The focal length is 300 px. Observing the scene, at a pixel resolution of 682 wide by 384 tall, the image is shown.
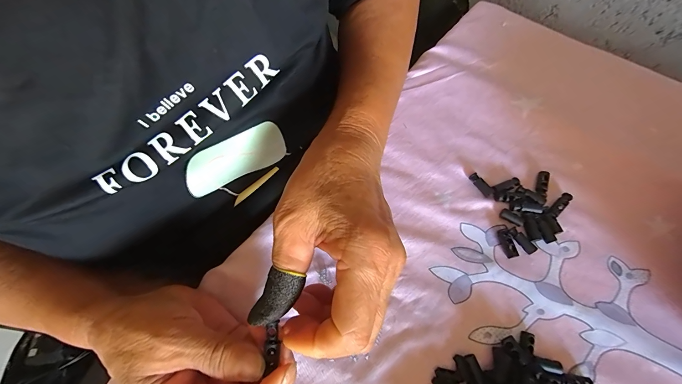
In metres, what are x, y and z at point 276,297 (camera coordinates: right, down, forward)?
(-0.036, 0.058, 0.164)

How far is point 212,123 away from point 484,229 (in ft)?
0.76

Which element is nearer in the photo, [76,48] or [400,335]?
[76,48]

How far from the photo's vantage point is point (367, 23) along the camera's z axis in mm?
253

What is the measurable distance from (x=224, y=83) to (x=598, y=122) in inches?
13.86

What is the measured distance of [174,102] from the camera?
180mm

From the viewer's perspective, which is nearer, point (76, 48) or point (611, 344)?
point (76, 48)

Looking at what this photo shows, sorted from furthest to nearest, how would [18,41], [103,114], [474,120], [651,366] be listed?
[474,120] → [651,366] → [103,114] → [18,41]

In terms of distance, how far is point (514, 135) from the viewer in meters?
0.29

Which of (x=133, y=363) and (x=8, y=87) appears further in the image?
(x=133, y=363)

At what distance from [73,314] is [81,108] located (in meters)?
0.14

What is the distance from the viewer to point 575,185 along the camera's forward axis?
0.27 metres

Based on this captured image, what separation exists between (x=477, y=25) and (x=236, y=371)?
0.43 m

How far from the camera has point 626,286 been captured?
23.5cm

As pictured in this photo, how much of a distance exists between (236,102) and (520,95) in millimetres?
288

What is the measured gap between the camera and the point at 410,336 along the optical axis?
0.22 m

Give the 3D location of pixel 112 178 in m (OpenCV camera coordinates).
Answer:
(-0.138, -0.008, 0.180)

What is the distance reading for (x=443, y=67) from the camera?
0.33 meters

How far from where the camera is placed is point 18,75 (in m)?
0.13

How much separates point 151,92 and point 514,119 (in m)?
0.32

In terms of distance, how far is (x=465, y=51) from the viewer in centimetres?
34.5

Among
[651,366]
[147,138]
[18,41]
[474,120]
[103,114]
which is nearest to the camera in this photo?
[18,41]

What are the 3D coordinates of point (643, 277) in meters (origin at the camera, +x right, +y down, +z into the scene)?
(0.241, 0.068, 0.237)
